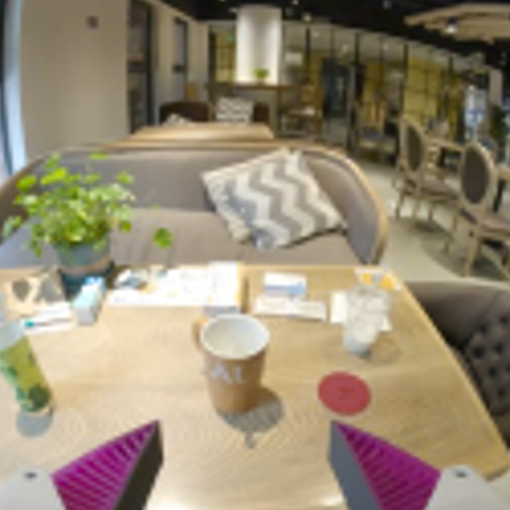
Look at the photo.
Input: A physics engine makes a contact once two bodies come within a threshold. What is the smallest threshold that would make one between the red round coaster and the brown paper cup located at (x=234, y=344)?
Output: 9.9 centimetres
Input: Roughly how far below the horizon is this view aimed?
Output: 29 deg
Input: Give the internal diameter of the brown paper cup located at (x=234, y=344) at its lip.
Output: 8.0 centimetres
